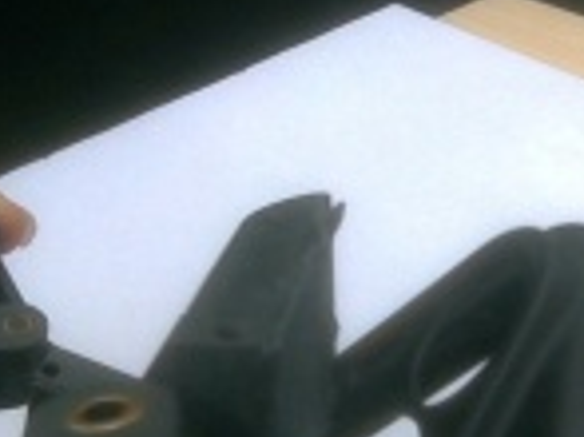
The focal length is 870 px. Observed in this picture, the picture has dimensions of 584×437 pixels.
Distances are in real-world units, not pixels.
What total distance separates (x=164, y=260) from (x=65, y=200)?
0.082 metres

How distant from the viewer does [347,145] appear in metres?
0.449

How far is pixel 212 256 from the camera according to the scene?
0.396 meters

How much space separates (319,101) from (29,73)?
0.639 metres

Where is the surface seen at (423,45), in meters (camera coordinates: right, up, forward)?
(0.082, 0.107, 0.526)

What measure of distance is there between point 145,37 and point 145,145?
0.707 metres

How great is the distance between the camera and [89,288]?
0.394 m

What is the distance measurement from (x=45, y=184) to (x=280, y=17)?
0.915 meters

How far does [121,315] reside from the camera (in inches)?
14.70

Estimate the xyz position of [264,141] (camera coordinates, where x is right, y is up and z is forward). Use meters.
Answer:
(-0.013, 0.041, 0.466)

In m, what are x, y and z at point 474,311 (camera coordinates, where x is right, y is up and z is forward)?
(0.023, -0.011, 0.105)

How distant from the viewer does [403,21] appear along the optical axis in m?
0.558

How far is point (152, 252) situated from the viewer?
40.5 cm

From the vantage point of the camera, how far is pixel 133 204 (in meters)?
0.439

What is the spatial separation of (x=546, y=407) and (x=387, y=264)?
297mm

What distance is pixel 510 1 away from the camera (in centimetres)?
59.5

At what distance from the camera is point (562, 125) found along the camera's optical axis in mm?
426
